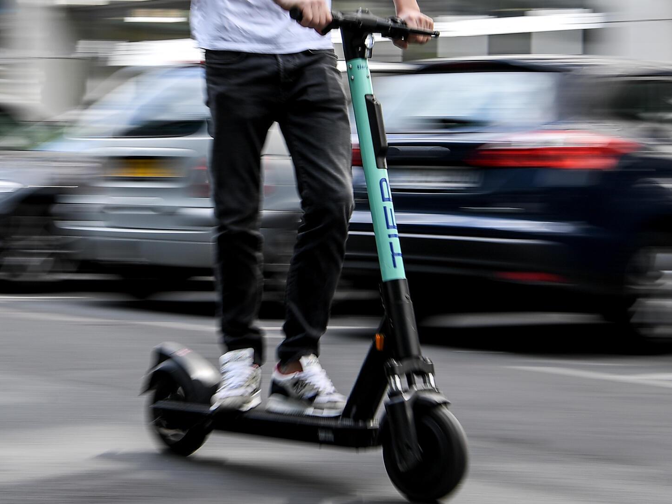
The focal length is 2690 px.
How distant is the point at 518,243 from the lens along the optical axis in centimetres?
1265

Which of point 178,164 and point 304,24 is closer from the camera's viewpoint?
point 304,24

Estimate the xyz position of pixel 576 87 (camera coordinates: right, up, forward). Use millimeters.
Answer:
(1165, 796, 13080)

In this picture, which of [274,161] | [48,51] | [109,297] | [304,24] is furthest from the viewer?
[48,51]

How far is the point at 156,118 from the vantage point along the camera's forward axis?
54.5ft

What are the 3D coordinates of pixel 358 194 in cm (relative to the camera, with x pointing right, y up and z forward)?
(11, 29, 1385)

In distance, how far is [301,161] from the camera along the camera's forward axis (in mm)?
7390

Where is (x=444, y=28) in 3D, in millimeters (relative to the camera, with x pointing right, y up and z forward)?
(1329, 2748, 33147)

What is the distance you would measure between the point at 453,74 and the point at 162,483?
696 centimetres

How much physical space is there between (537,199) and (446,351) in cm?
99

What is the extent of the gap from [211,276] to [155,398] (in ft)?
32.1

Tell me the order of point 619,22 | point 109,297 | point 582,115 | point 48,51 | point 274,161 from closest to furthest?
point 582,115 → point 274,161 → point 109,297 → point 619,22 → point 48,51

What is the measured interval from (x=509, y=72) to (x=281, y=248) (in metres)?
2.40

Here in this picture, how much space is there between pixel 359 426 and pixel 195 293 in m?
12.3

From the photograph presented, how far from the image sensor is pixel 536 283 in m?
12.7

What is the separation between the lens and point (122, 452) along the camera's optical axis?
8101 millimetres

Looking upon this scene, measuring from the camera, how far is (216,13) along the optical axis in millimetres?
7555

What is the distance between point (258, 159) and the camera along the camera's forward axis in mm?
7623

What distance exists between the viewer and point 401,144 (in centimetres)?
1363

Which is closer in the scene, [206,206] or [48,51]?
[206,206]

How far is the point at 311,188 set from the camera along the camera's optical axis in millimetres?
7308

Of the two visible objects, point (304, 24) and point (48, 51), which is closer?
point (304, 24)

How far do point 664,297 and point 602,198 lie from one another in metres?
0.84
